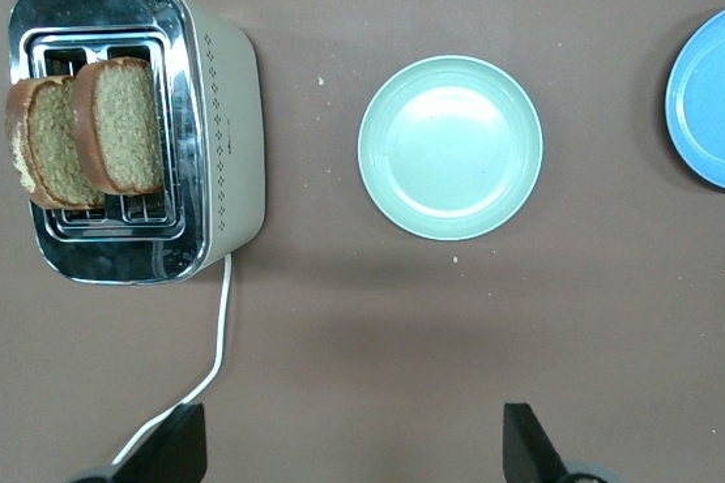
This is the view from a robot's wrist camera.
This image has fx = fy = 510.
Given the bread slice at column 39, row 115 and the plate at column 450, row 137, which one is farther from the end-effector's fingertips?
1. the plate 2. the bread slice
Answer:
1. the plate
Which way must the toaster move to reach the plate at column 450, row 137, left or right?
1. left 2. right
Answer:
2. right
To steer the gripper away from the toaster, which vertical direction in the image is correct?
1. down 2. up
Answer:
1. down
